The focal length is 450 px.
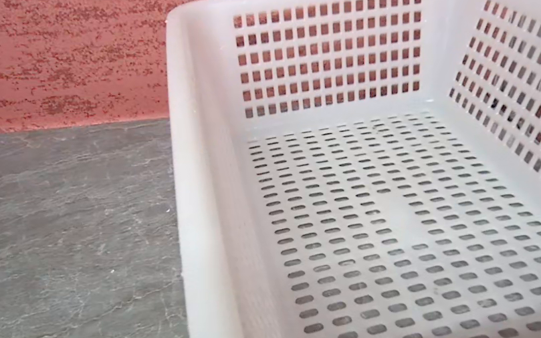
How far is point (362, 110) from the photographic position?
0.391 metres

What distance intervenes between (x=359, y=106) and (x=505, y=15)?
12.3cm

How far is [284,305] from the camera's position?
241 millimetres

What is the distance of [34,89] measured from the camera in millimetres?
455

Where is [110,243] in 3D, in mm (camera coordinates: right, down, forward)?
(-108, 49, 305)

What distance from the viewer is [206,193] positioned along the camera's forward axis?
16.5 centimetres

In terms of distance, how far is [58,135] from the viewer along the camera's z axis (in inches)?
16.97

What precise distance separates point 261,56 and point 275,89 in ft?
0.088

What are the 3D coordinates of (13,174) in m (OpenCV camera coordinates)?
(-0.216, 0.006, 0.383)

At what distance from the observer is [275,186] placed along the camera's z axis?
0.329 meters

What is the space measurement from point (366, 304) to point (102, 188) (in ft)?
0.738

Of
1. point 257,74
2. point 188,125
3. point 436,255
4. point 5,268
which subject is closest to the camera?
point 188,125

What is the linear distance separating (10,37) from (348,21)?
0.307 metres

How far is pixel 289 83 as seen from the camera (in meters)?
0.369

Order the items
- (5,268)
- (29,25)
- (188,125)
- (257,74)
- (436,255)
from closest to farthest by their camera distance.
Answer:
(188,125)
(436,255)
(5,268)
(257,74)
(29,25)

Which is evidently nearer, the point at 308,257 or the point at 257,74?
the point at 308,257

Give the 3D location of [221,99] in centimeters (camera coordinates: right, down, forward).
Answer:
(-3.8, -4.9, 35.6)

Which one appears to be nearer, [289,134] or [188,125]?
[188,125]

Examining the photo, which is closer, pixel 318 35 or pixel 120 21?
pixel 318 35

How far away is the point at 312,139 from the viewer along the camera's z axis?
14.74 inches

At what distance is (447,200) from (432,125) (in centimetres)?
9.7

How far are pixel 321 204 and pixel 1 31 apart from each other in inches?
13.17

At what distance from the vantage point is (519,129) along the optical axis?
322mm
